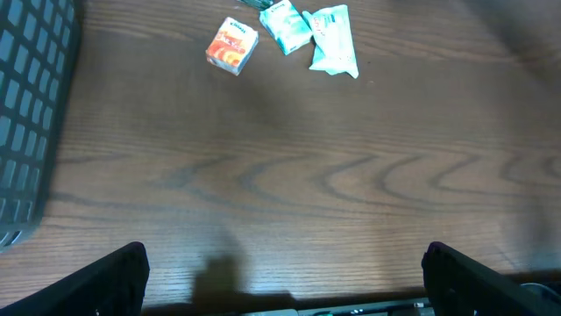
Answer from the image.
**Question:** Is the orange box at column 237, row 39 sitting left or right of the fingertips?
**Answer:** left

**Question:** Seen from my wrist camera, is the orange box at column 237, row 39 above or below my line, and how far? No need to be exact.
**Answer:** 2 inches up

**Question:** camera to the orange box at column 237, row 39 distance pls
No need to be exact.
**Answer:** around 17 inches

